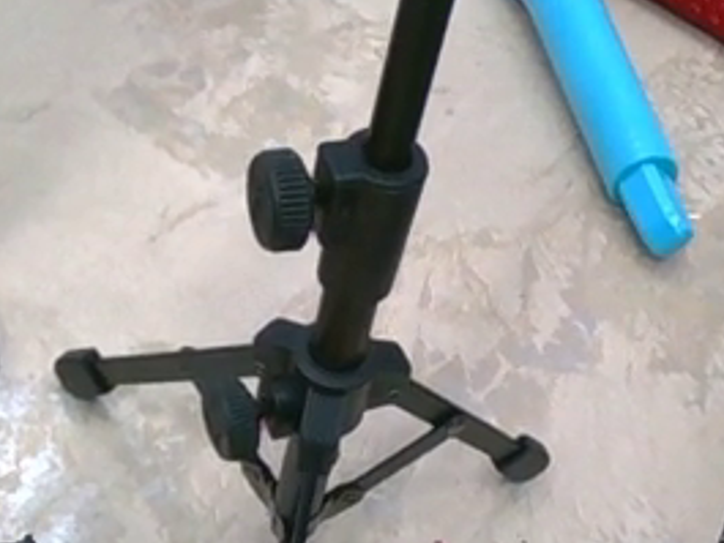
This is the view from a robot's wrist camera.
Find the distance between pixel (209, 99) and the camera.
A. 773 millimetres
B. 510 millimetres
B.
From where the camera is, is pixel (143, 459) the more distant one compared to pixel (290, 268)?
A. No
B. Yes
A.
What's the camera's distance to pixel (271, 397)?
A. 306 millimetres
B. 107 millimetres
C. 518 millimetres
D. 181 millimetres
A.
Which is further off, pixel (140, 241) or pixel (137, 20)?
A. pixel (140, 241)
B. pixel (137, 20)
B.
What's the length of the vector from pixel (140, 241) to pixel (271, 397)?
A. 90 millimetres
B. 160 millimetres
B.
